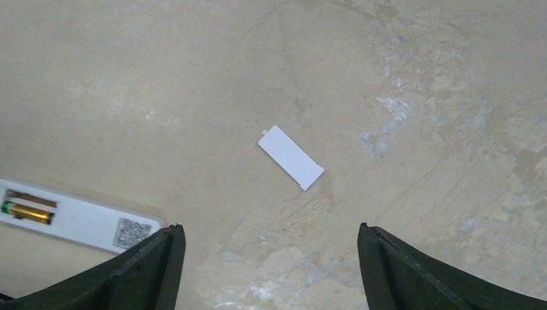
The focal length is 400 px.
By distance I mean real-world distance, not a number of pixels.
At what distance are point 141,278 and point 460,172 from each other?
0.331m

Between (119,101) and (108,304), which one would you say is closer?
(108,304)

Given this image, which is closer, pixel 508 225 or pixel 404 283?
pixel 404 283

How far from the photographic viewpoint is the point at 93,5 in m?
0.369

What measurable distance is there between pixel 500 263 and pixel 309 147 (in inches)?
8.06

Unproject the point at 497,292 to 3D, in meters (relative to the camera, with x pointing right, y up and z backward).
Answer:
(0.046, -0.028, -0.081)

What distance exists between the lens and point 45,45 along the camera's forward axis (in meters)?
0.368

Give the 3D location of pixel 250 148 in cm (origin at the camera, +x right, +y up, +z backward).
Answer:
(-2.1, 0.6, -36.5)

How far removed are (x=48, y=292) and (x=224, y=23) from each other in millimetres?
323

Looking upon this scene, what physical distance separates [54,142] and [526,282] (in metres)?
0.450

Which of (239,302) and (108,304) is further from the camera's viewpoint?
(239,302)

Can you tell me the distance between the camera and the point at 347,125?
1.200 ft

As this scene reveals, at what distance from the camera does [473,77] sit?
36.8 centimetres

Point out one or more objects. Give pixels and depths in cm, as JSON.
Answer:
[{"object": "small white battery cover", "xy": [291, 158], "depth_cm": 36.2}]

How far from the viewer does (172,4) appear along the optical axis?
37.0 cm

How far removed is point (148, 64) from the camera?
0.367m

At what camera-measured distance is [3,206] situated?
0.344 m

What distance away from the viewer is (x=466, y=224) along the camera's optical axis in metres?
0.363
